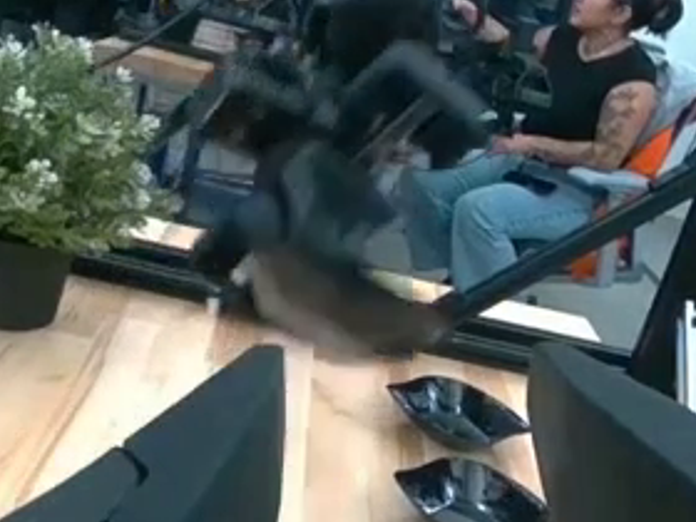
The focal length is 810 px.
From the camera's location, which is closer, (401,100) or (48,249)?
(401,100)

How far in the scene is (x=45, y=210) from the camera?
531 millimetres

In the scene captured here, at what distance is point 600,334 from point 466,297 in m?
0.193

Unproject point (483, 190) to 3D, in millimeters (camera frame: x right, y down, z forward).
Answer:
(376, -197, 2249)

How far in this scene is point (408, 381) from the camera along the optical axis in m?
0.636

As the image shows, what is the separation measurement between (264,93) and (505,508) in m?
0.300

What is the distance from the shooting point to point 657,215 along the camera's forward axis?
0.688 metres

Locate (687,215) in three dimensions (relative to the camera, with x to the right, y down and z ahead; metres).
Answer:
(0.295, -0.040, 0.703)

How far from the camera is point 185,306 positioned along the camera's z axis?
722mm

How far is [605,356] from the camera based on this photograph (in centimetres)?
78.7

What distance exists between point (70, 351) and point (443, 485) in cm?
29.3

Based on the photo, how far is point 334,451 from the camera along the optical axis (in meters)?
0.570

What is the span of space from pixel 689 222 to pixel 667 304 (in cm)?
8.0

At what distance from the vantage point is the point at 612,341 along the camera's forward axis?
0.830 m

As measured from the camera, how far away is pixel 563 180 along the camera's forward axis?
7.415 ft

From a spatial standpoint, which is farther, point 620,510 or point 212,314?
point 212,314

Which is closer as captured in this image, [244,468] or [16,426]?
[244,468]
